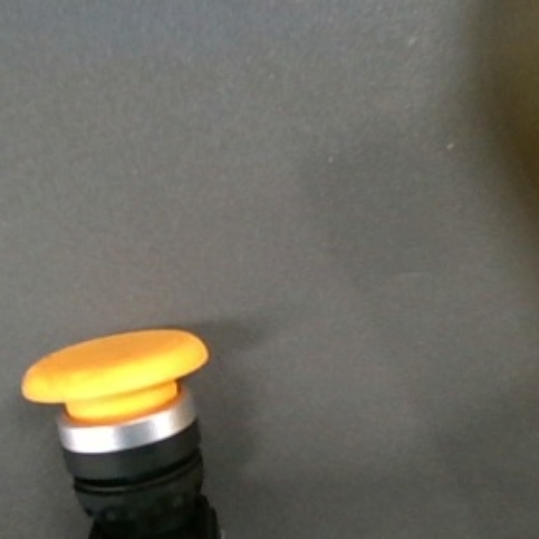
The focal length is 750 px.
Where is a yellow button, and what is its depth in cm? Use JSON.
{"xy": [116, 378], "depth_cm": 14.6}
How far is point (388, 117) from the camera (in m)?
0.167
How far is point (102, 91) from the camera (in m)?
0.164
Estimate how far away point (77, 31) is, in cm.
16.1
